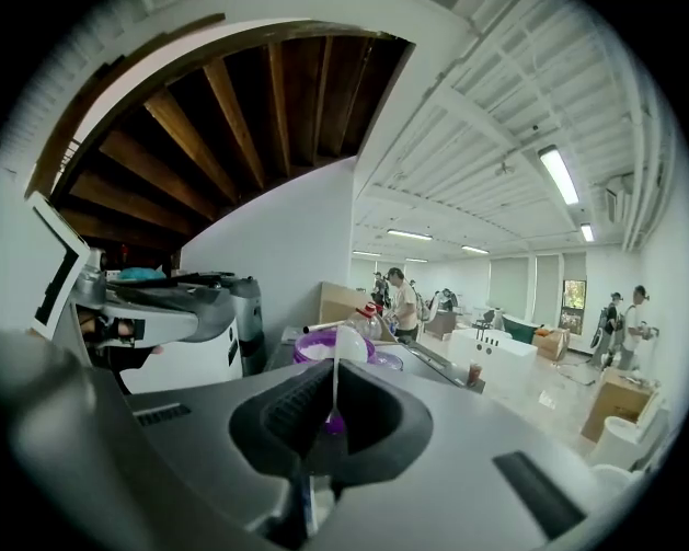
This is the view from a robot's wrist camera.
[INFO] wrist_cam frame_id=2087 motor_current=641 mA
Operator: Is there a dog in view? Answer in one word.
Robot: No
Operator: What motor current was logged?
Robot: The logged motor current was 641 mA.
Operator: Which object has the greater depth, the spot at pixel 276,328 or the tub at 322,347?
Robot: Farther: the spot at pixel 276,328
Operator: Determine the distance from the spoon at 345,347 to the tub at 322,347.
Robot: It comes to 0.28 m.
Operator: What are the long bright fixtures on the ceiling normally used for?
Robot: They are used to light the room.
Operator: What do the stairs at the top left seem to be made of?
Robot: They seem to be made of dark brown wood.
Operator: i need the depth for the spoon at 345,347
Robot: About 0.12 m from the camera.
